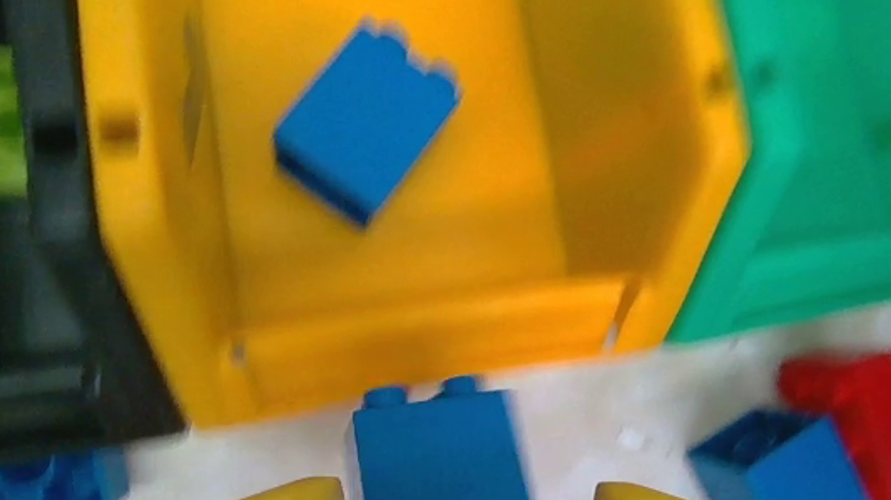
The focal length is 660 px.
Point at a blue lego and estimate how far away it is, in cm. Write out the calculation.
Position in the image: (350, 141)
Opposite edges: (315, 82), (415, 158)
Span in pixels = √((415 - 315)² + (158 - 82)²) = 126 px
True span ≈ 3.0 cm
Depth = focal length · true span / span in pixels = 660 · 3.0 / 126 = 15.7 cm
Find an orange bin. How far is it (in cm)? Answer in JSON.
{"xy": [547, 233], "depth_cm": 20.4}
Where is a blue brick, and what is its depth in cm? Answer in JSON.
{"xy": [438, 494], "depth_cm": 12.4}
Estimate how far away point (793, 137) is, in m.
0.14
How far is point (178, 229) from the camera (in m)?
0.11
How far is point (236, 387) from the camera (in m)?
0.14
